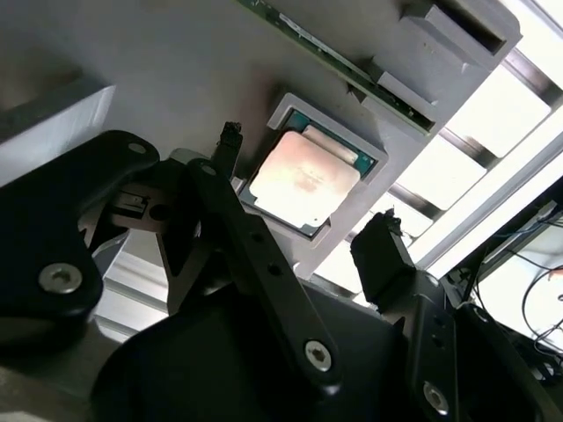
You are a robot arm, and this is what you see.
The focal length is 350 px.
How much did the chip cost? Can't tell from the photo.
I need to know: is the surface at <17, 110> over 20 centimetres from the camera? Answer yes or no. no
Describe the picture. Black gripper fingers reach toward a computer chip with a metal top sitting in a grey fixture, with a green circuit board standing in a slot nearby and bright white panels to the right.
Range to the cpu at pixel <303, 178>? Depth: 16.7 centimetres.
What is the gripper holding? It doesn't appear to be holding anything; its fingers are open.
